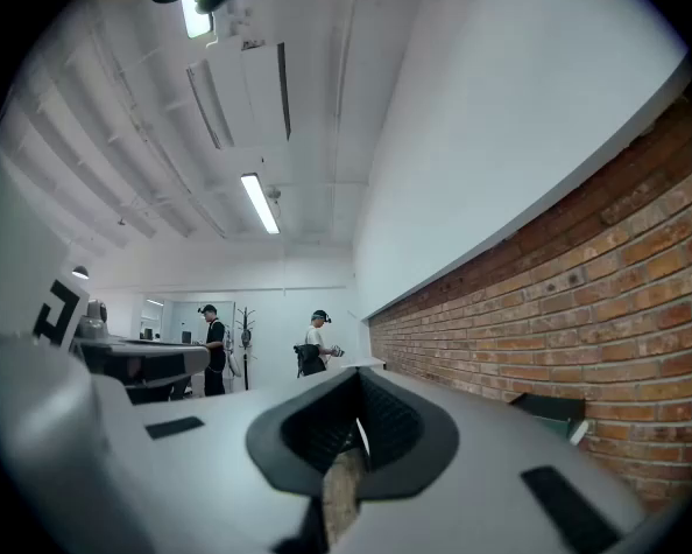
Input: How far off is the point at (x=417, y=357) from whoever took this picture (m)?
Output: 1.35 meters.
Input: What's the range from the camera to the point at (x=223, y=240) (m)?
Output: 3.76 meters.
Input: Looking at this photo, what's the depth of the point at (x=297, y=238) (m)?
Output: 3.81 meters.
